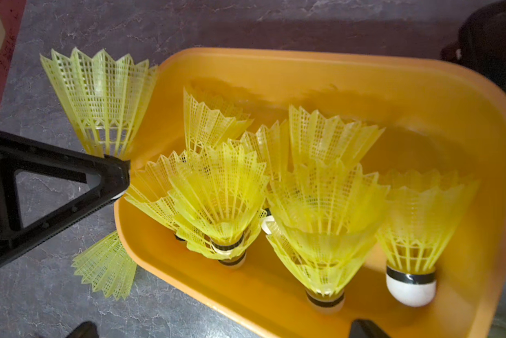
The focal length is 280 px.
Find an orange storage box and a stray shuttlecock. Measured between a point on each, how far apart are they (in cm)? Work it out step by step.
Orange storage box: pixel (452, 121), depth ≈ 16.0 cm
Stray shuttlecock: pixel (104, 264), depth ≈ 26.2 cm
Difference across the image ≈ 26.9 cm
Depth difference = 26.2 - 16.0 = 10.2 cm
Straight-line distance = √(difference across the image² + depth difference²) = √(26.9² + 10.2²) = 28.8 cm
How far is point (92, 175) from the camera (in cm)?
15.6
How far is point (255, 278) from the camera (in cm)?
22.6
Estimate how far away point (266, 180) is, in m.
0.179
